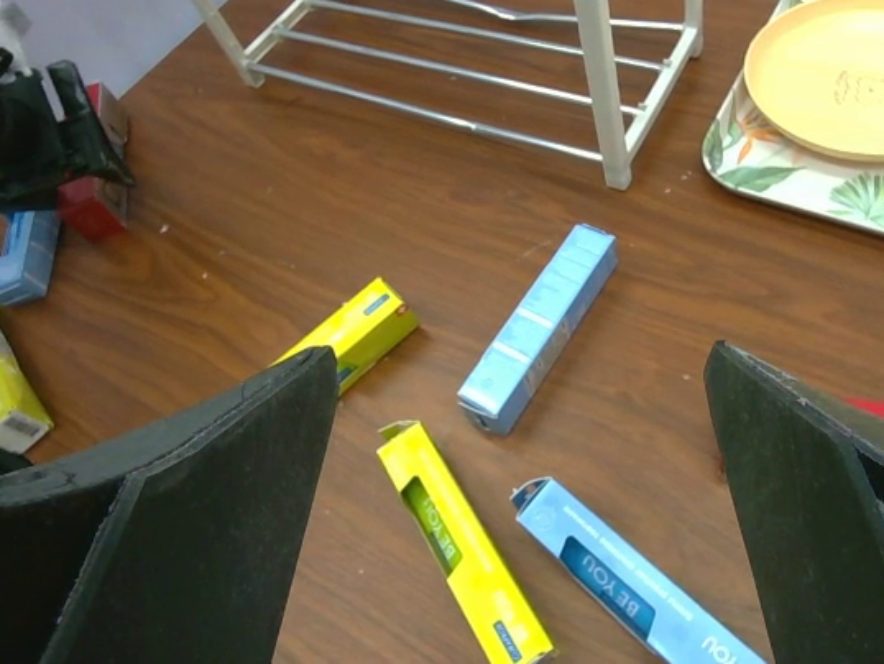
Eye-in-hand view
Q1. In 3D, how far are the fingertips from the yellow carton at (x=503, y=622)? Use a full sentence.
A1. Distance from the claw tips to the yellow carton at (x=503, y=622) is estimated at 263 millimeters.

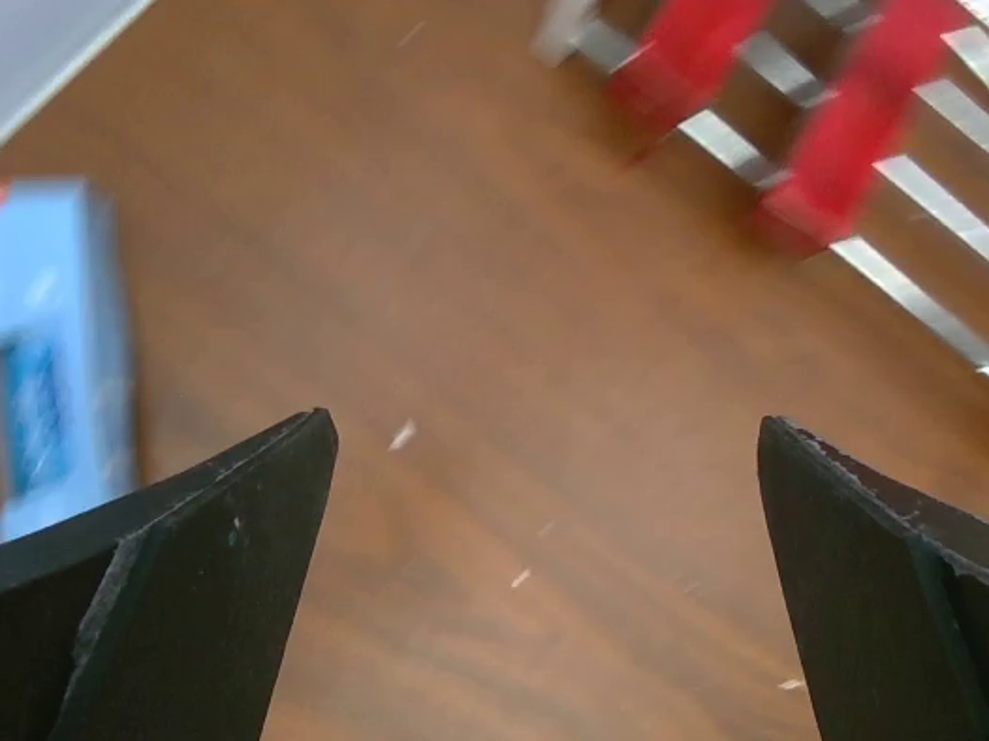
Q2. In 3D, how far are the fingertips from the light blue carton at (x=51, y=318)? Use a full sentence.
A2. Distance from the claw tips to the light blue carton is estimated at 255 millimeters.

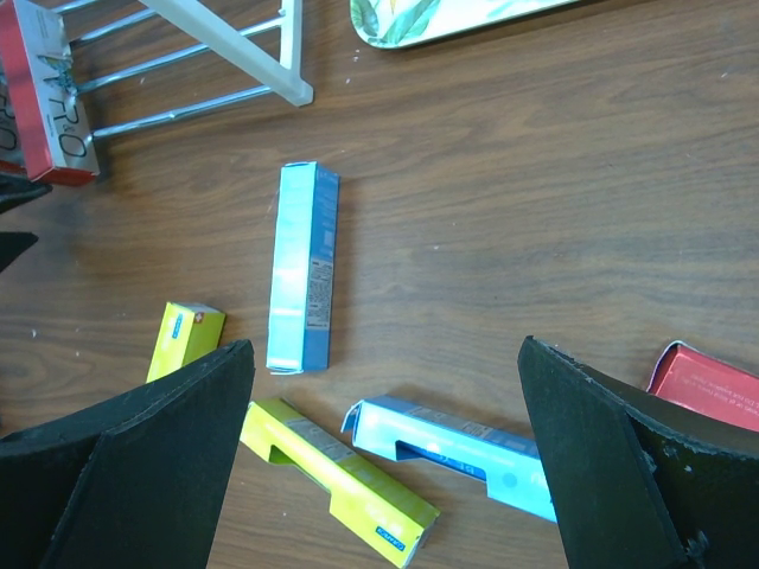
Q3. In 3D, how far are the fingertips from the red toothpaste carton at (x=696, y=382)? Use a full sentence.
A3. Distance from the claw tips to the red toothpaste carton at (x=696, y=382) is estimated at 177 millimeters.

